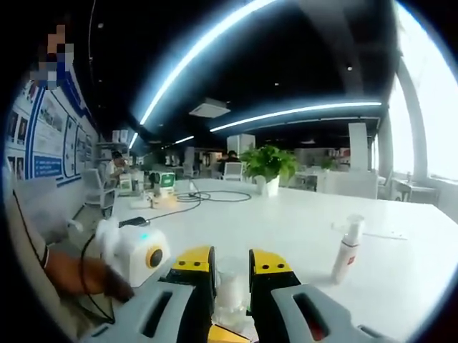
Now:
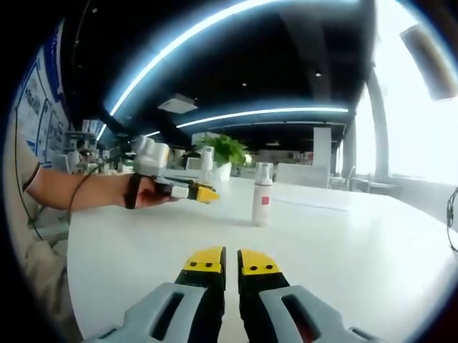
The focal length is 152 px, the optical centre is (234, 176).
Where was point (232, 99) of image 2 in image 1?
[264, 100]
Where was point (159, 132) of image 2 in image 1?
[193, 137]
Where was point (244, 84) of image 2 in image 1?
[276, 84]
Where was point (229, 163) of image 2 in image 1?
[278, 177]
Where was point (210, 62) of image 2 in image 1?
[238, 64]
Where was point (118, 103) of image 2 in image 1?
[147, 113]
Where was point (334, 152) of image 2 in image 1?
[370, 147]
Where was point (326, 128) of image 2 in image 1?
[361, 123]
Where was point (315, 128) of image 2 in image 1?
[350, 124]
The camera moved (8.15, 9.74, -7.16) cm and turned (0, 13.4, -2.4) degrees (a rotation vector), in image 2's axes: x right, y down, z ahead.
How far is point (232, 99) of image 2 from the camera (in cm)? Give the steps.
In image 1: (264, 100)
Lens distortion: too large to triangulate
Estimated depth: about 342.7 cm
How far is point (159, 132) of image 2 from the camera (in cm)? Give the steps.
In image 1: (193, 137)
Lens distortion: too large to triangulate
Estimated depth: about 459.3 cm
